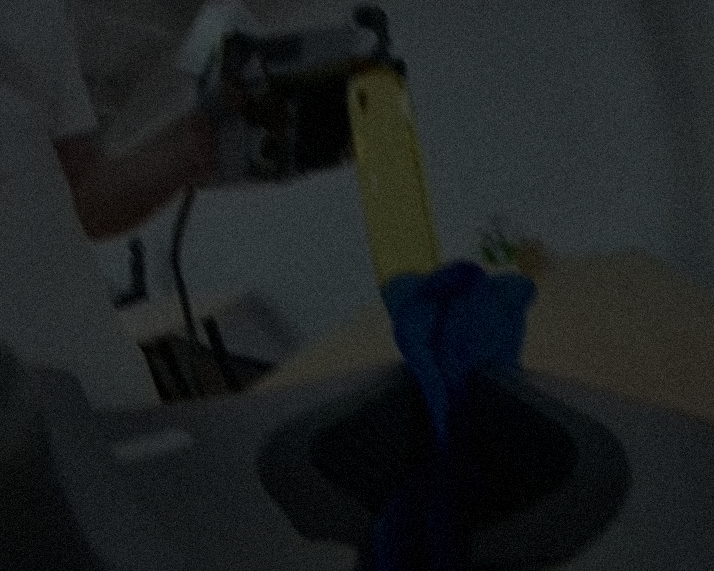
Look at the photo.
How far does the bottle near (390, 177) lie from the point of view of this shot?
5.7 in
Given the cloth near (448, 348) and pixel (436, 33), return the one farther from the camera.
pixel (436, 33)
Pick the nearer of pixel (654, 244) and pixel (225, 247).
pixel (654, 244)
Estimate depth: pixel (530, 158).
30.6 in
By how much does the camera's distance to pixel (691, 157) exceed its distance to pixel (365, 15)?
11.2 in
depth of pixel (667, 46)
12.0 in
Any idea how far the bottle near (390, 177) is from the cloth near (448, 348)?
3.9 in
